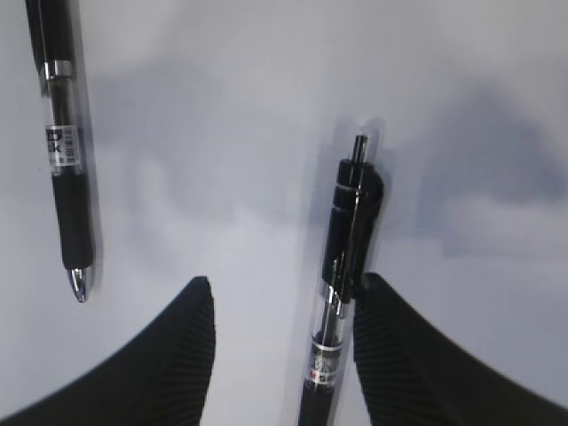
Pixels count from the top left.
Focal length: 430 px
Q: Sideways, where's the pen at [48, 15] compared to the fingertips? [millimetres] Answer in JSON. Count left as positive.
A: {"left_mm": 81}
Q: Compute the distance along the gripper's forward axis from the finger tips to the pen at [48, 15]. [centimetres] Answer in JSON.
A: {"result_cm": 7.1}
